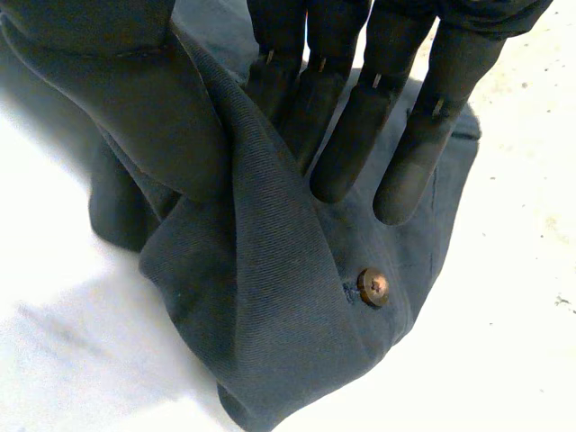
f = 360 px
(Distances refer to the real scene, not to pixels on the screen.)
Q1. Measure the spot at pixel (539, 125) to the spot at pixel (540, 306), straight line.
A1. ~237 mm

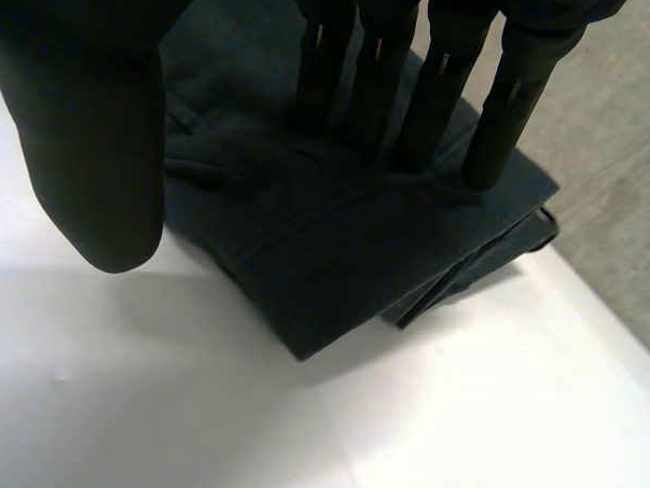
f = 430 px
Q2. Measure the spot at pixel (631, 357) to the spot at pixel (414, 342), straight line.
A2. ~314 mm

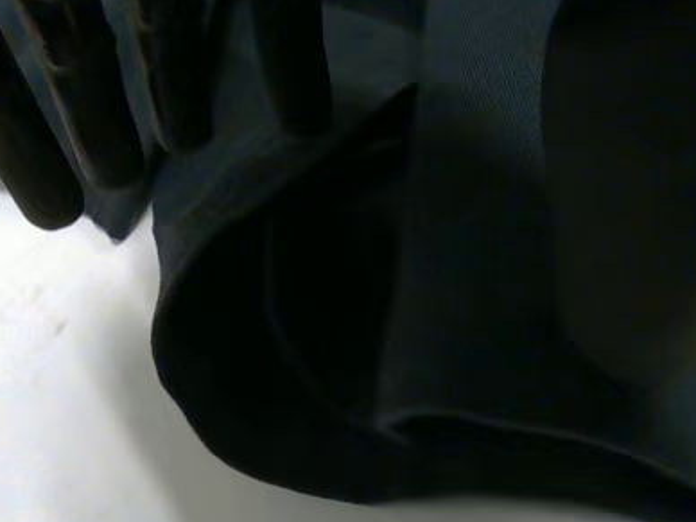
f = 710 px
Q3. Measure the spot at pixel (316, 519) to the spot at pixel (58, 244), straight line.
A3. ~151 mm

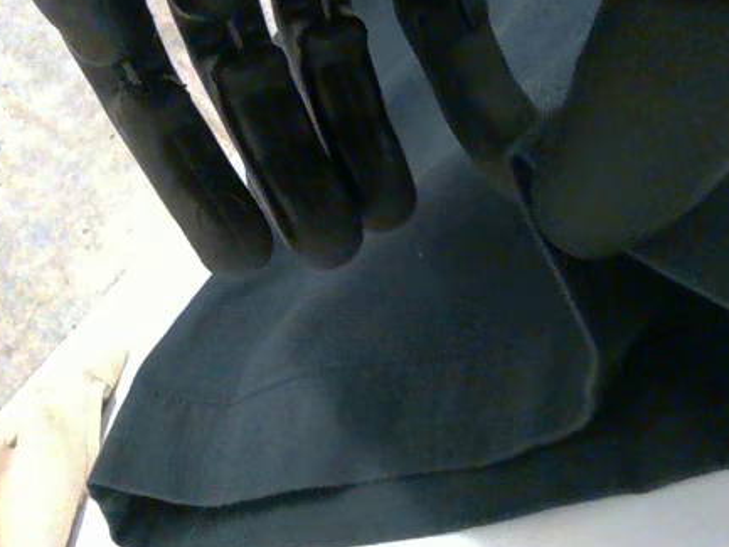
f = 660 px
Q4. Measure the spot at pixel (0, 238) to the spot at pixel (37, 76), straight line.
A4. ~139 mm

